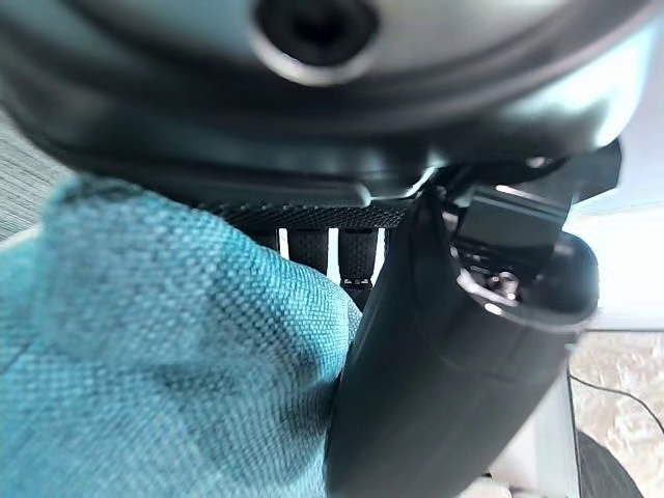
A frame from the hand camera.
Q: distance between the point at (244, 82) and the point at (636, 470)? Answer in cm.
104.7
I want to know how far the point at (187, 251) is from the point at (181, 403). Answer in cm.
3.5
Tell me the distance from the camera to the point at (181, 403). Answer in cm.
7.0
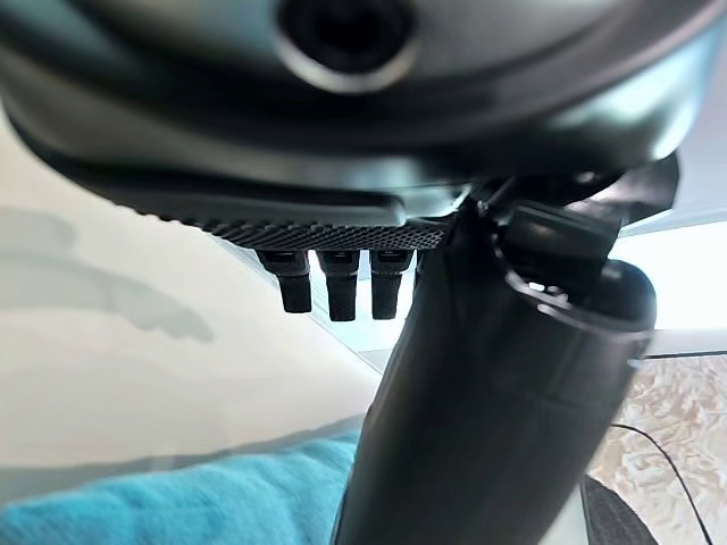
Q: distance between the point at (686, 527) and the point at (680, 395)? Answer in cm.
24.8
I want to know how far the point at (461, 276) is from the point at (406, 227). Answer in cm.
3.2
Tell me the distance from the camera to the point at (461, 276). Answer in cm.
6.2
